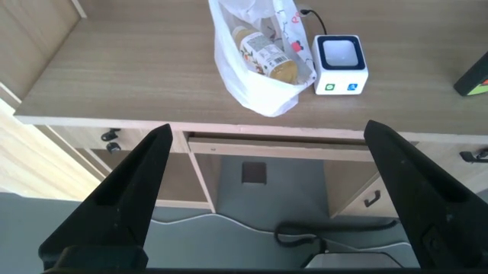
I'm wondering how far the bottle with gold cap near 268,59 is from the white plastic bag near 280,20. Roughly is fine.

12 centimetres

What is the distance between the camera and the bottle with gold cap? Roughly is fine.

48 centimetres

